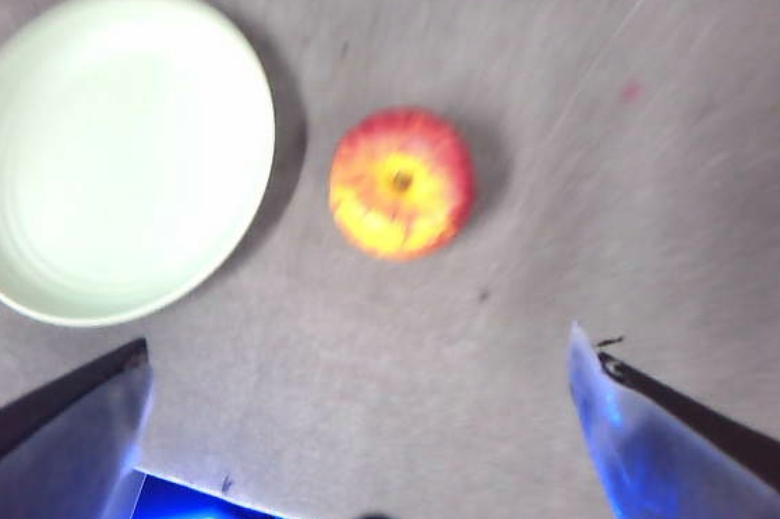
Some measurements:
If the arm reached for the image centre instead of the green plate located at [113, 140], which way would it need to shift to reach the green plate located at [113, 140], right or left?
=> Left.
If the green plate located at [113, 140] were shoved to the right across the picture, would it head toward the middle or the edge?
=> The middle.
